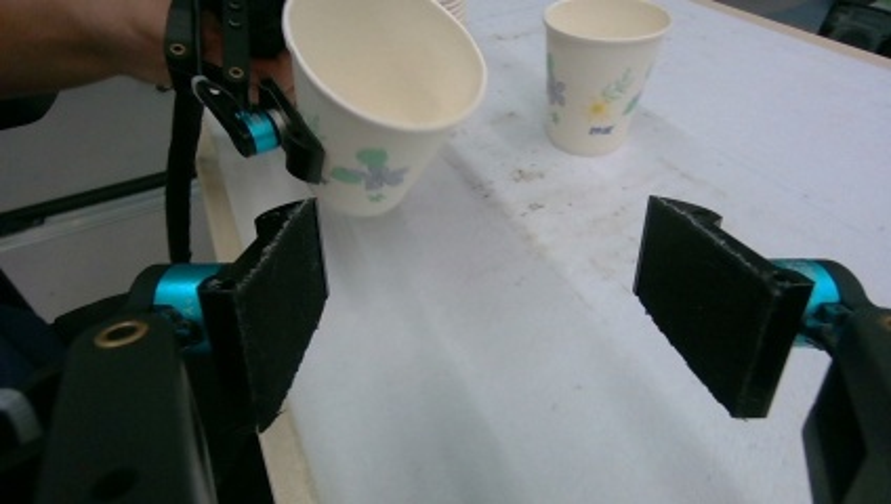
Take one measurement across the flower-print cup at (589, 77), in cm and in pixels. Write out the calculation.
Real size ≈ 5.9 cm
Endpoints: (547, 77), (648, 77)
Apparent size = 648 − 547 = 101 px
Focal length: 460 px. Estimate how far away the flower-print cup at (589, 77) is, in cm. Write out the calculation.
Depth = focal length × real size / apparent size = 460 × 5.9 / 101 = 26.9 cm
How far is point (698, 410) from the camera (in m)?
0.18
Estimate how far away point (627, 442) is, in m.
0.18
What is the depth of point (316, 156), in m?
0.18
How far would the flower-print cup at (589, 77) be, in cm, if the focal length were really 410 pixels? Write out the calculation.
Depth = focal length × real size / apparent size = 410 × 5.9 / 101 = 24.0 cm
